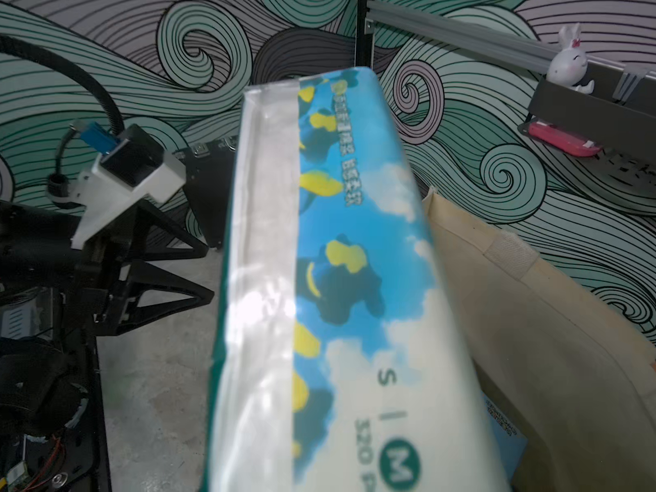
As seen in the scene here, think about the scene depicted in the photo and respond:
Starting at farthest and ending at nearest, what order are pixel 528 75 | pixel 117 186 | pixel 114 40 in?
pixel 114 40 > pixel 528 75 > pixel 117 186

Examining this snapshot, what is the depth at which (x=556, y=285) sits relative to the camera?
0.224 meters

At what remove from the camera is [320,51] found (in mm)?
656

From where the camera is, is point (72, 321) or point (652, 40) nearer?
point (72, 321)

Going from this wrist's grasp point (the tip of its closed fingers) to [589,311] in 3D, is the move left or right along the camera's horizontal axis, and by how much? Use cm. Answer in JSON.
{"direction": "right", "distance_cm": 20.7}

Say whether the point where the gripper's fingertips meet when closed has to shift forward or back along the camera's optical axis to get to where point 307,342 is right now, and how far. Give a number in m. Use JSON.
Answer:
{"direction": "back", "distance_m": 0.021}

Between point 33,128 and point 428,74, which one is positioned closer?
point 33,128

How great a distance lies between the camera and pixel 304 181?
101 millimetres

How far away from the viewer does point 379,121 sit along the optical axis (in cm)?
11.1

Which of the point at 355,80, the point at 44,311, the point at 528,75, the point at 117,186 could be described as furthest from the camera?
the point at 44,311

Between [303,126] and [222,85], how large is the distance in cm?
58.7

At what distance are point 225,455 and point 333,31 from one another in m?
0.776

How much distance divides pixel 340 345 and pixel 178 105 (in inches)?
25.86

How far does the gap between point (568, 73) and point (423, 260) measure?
1.211 feet

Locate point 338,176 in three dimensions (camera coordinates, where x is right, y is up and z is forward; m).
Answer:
(0.004, 0.024, 0.100)

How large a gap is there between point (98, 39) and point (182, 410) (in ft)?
1.850

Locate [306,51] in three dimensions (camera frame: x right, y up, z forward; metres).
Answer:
(-0.047, 0.420, 0.640)

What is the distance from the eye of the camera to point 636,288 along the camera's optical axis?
1.326 ft

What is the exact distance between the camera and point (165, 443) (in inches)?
16.49

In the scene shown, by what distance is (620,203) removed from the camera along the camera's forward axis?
1.273 ft

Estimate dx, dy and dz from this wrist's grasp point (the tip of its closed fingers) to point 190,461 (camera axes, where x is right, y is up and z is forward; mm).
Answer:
(-197, -229, 309)

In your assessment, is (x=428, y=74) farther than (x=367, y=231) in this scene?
Yes

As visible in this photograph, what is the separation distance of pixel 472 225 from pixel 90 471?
1.856ft

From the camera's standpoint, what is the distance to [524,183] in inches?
19.68

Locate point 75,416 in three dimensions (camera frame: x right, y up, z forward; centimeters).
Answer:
(-35.9, -22.8, 43.1)

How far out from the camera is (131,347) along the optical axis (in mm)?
513

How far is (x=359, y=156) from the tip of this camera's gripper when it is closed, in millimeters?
82
